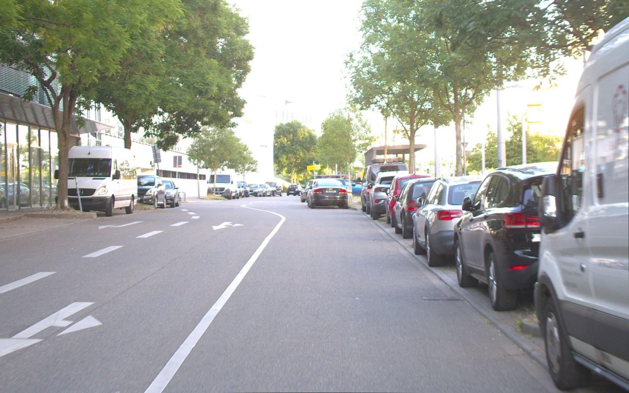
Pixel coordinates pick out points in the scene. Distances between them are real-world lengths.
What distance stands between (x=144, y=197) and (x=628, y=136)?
39604mm

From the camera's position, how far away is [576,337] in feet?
24.3

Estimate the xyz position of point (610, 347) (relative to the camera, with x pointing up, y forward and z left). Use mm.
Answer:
(-895, 6505, -1726)

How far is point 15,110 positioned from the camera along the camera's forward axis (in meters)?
44.5

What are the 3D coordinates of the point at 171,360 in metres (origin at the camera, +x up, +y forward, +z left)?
(-1.42, 9.56, 1.20)

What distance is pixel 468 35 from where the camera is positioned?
402 inches

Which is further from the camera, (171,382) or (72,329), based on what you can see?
(72,329)

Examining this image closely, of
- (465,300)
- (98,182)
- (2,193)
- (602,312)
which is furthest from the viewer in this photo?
(2,193)

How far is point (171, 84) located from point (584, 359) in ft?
96.9

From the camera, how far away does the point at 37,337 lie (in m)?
10.7

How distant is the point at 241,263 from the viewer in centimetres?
1921

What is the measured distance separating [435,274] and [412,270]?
675mm

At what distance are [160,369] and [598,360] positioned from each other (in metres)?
3.64

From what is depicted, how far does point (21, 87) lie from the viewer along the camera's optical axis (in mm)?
44788

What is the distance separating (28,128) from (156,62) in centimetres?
1505

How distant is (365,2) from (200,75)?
19.3 feet

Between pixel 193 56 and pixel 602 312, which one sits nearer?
pixel 602 312

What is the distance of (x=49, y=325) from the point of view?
11453 mm

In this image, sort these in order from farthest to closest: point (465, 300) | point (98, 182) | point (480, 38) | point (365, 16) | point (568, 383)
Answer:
point (98, 182), point (365, 16), point (465, 300), point (480, 38), point (568, 383)

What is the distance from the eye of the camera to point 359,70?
35.6 m

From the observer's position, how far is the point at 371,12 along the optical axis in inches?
1422

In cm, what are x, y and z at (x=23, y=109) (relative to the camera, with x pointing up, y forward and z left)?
(308, 4211, 1086)
